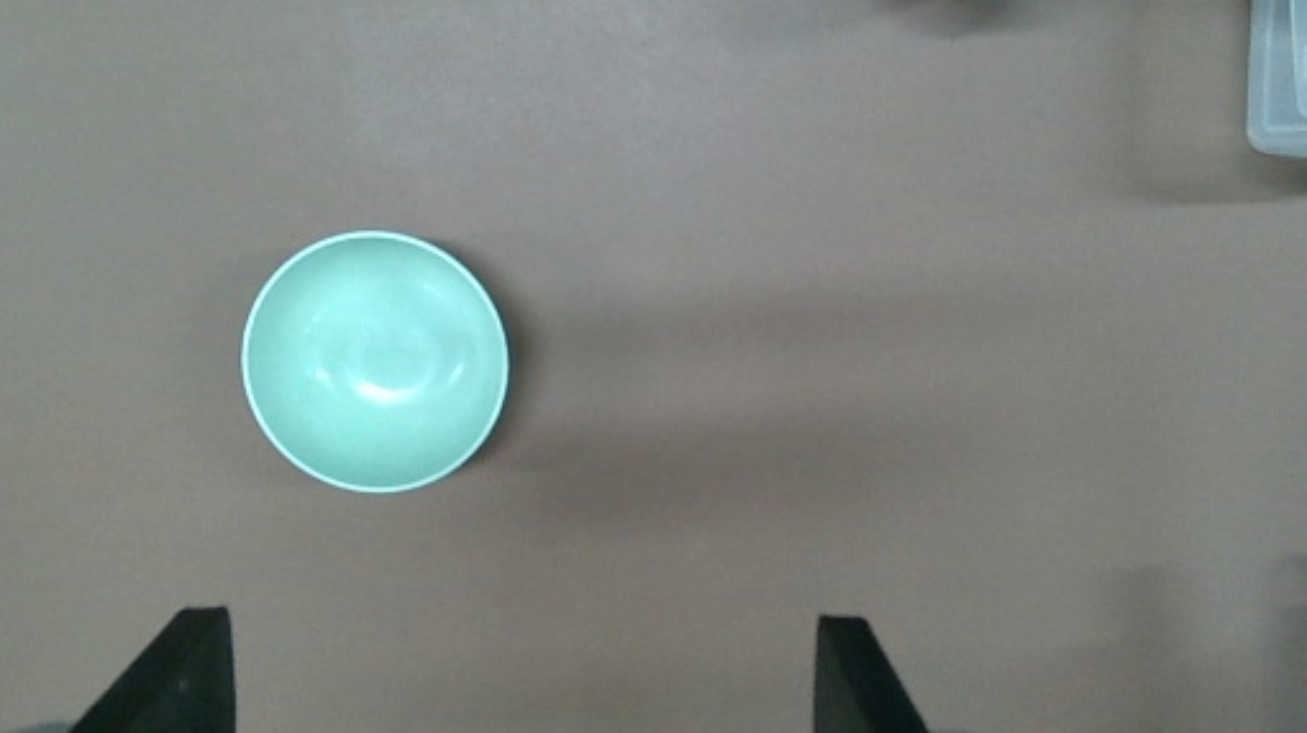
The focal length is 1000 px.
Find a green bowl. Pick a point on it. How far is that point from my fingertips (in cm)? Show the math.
Where the fingertips would meet: pixel (533, 636), depth ≈ 16.4 cm
Green bowl: pixel (372, 360), depth ≈ 55.4 cm
Forward = object depth − fingertip depth = 55.4 − 16.4 = 39.0 cm
Right of the fingertips ≈ -11.5 cm
Down from the fingertips ≈ -1.3 cm
Total distance = √(forward² + right² + down²) = √(39.0² + (-11.5)² + (-1.3)²) = 40.7 cm
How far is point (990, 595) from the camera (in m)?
0.568
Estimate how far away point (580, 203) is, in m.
0.545
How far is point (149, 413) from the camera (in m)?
0.567
